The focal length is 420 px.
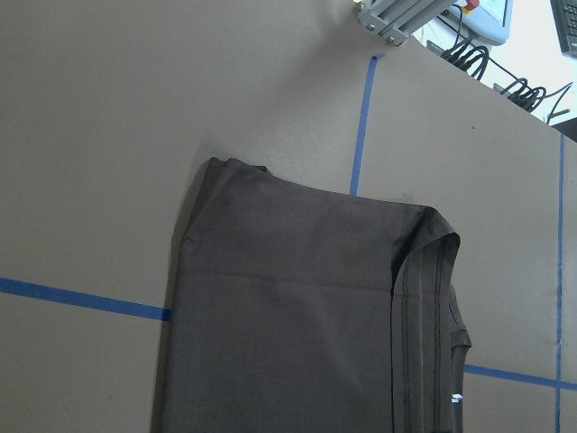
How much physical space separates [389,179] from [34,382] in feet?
1.303

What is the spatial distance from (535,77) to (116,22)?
78.8 cm

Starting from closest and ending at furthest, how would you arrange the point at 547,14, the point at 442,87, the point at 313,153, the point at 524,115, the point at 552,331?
the point at 313,153
the point at 442,87
the point at 552,331
the point at 524,115
the point at 547,14

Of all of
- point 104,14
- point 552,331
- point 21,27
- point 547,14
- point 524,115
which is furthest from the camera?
point 547,14

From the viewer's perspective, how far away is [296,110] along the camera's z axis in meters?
0.448

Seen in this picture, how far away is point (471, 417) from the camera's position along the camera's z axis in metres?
0.504

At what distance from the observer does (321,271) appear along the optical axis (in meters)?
0.432

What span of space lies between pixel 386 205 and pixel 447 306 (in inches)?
5.73

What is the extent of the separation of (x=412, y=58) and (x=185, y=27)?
0.993 ft

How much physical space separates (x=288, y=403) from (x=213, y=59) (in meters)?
0.338

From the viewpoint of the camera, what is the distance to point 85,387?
31.5cm

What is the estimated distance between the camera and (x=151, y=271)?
35.1cm

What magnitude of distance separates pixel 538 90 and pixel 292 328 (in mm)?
647

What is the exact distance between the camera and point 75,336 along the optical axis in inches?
12.47

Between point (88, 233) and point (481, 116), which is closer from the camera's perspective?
point (88, 233)

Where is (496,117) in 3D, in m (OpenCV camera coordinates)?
(0.308, -0.151, 0.623)

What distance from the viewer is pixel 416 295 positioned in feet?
1.602

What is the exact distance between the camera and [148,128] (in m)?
0.369

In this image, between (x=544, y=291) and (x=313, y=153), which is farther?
(x=544, y=291)

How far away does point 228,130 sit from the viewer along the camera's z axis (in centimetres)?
40.6

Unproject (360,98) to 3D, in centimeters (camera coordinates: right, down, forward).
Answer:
(8.4, -14.2, 49.6)

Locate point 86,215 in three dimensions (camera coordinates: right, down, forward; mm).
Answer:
(-161, -3, 333)

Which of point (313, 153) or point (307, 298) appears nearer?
point (307, 298)
